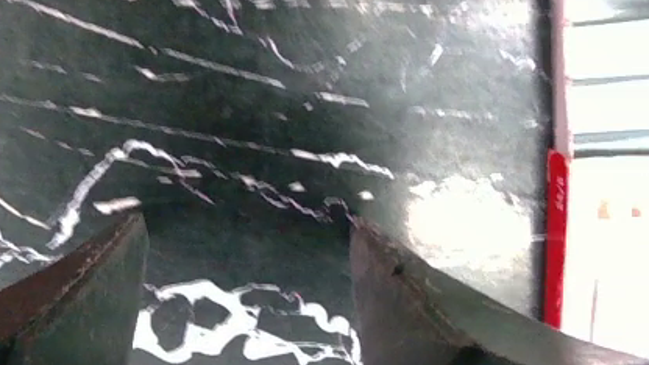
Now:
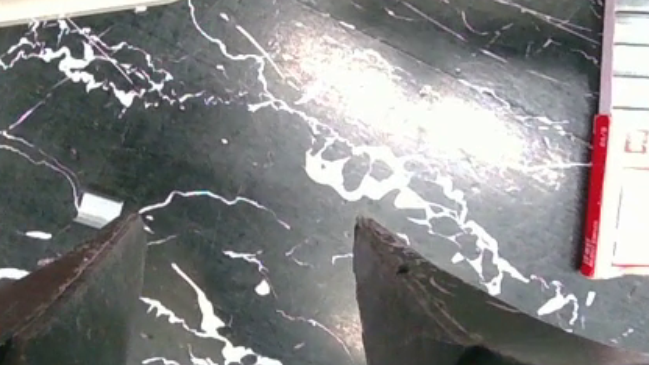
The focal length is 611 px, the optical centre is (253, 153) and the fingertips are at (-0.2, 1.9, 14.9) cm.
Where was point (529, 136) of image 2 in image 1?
[439, 213]
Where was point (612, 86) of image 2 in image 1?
[568, 107]
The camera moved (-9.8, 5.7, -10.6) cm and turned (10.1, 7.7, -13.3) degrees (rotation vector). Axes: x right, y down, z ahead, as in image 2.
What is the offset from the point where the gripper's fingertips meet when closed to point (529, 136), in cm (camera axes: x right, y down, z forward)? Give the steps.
Same point in image 1: (439, 213)
Lens distortion: small
Corrected for the turn = (439, 213) rotated by (-10.1, -7.7, 13.3) degrees = (327, 353)
Shift in y = 353 - 136 = 217 px
Pixels from centre = 353 - 153 = 200 px
Depth = (focal length * move down - pixels from centre * move ahead) / shift = (611 * 5.7 - 200 * (-10.6)) / 217 = (3482.7 - (-2120)) / 217 = 5602.7 / 217 = 25.8 cm
Right of the camera = (x - centre x) * depth / focal length = (529 - 253) * 25.8 / 611 = 11.7 cm
Down from the camera = (y - centre y) * depth / focal length = (136 - 153) * 25.8 / 611 = -0.7 cm
From the fingertips = (right, down, depth) - fingertips = (11.7, -0.7, 25.8) - (-0.2, 1.9, 14.9) = (11.9, -2.6, 10.9) cm
Between the fingers? no
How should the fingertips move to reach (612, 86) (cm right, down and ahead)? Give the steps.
Same point in image 1: (568, 107)
Lens distortion: small
Corrected for the turn = (568, 107) rotated by (-10.1, -7.7, 13.3) degrees = (464, 275)
Shift in y = 275 - 86 = 189 px
Pixels from centre = 275 - 153 = 122 px
Depth = (focal length * move down - pixels from centre * move ahead) / shift = (611 * 5.7 - 122 * (-10.6)) / 189 = (3482.7 - (-1293.2)) / 189 = 4775.9 / 189 = 25.3 cm
Right of the camera: about 15.1 cm
Down from the camera: about -2.8 cm
From the fingertips = (right, down, depth) - fingertips = (15.1, -2.8, 25.3) - (-0.2, 1.9, 14.9) = (15.3, -4.7, 10.4) cm
Between the fingers? no
